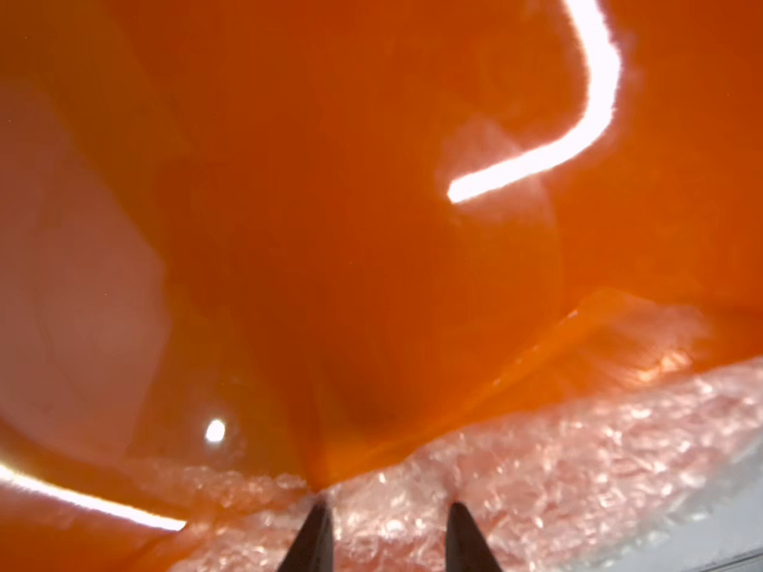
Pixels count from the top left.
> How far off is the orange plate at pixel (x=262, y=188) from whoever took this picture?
59 millimeters
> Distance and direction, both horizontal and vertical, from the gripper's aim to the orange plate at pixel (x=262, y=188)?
left by 20 millimeters and up by 74 millimeters
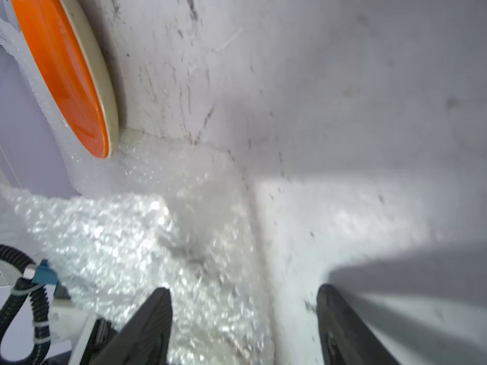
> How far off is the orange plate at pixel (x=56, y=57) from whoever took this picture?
226 millimeters
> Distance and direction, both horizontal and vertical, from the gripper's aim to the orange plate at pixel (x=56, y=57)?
left by 173 millimeters and up by 69 millimeters
